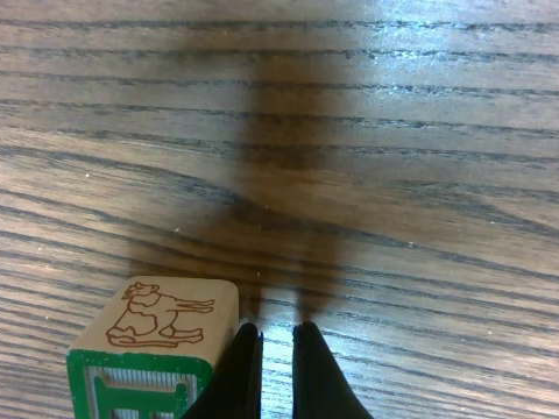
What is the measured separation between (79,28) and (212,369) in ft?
0.258

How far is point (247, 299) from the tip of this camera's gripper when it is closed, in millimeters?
13

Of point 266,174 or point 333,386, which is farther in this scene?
point 266,174

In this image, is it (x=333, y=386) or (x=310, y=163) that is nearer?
(x=333, y=386)

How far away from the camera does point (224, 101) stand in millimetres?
86

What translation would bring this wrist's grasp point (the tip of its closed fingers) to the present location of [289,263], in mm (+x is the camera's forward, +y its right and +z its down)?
(1, 5, -20)

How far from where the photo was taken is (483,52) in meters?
0.080

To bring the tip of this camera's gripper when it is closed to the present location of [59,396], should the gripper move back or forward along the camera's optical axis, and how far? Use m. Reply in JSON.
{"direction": "forward", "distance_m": 0.019}

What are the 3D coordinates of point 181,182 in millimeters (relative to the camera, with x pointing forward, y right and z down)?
(92, -24, -7)

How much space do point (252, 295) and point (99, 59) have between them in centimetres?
6.7

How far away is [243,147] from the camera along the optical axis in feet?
0.291

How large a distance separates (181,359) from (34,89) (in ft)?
0.232

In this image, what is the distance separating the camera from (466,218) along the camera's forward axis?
91 mm

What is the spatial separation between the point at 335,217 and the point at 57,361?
92 millimetres

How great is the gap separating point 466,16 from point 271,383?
0.103m

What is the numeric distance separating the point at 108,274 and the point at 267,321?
0.146ft

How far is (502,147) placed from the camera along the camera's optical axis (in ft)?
0.280

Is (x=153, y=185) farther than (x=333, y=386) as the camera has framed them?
Yes

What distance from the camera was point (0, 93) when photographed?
88 millimetres

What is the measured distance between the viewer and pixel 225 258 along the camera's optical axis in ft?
0.318

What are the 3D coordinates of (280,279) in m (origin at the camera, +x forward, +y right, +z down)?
(0.098, 0.000, 0.018)

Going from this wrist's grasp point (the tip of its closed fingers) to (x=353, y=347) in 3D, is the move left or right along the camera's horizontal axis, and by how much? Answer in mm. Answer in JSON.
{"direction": "right", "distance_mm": 23}

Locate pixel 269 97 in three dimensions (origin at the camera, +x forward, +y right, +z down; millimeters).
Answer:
(85, -2, -25)

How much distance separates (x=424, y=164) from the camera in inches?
3.44

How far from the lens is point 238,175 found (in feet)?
0.297
